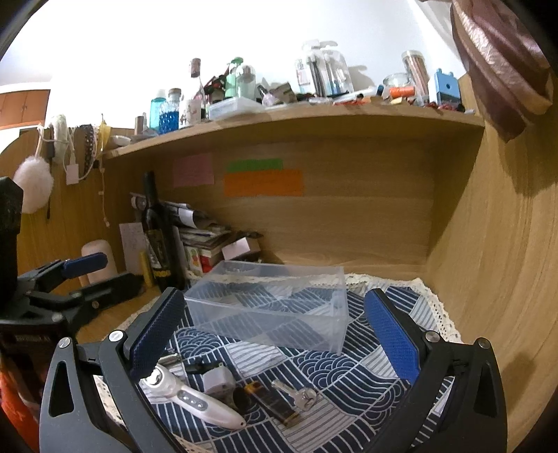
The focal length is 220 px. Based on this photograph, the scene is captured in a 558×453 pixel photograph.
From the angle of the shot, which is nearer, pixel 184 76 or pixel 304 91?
pixel 304 91

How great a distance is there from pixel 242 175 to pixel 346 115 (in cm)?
33.6

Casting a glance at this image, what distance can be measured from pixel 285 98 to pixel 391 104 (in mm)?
140

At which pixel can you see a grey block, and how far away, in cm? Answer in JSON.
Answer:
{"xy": [218, 380], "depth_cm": 20.5}

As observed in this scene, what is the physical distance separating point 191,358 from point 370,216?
45.3cm

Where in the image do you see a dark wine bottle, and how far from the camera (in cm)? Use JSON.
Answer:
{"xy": [159, 240], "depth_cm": 42.8}

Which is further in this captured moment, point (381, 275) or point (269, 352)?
point (381, 275)

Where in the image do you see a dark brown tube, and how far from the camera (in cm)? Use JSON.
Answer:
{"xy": [276, 406], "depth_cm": 19.6}

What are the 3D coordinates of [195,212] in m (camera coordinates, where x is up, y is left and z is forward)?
(0.043, 0.180, 0.479)

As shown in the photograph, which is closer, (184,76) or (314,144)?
(314,144)

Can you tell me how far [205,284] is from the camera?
387 mm

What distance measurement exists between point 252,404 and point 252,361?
0.077 m

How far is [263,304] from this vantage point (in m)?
0.416

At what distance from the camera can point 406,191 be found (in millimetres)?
410

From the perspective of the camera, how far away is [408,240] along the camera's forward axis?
1.427ft

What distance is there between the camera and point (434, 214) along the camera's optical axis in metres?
0.386

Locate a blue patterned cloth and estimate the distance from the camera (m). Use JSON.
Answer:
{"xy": [349, 366], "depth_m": 0.248}

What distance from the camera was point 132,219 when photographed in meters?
0.509

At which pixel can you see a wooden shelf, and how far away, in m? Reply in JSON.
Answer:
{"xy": [296, 118], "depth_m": 0.254}

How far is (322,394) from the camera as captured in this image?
209 millimetres

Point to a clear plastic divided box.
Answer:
(272, 307)

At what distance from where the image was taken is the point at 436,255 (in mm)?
368

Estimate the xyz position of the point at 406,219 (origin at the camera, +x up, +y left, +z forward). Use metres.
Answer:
(0.027, -0.304, 0.426)
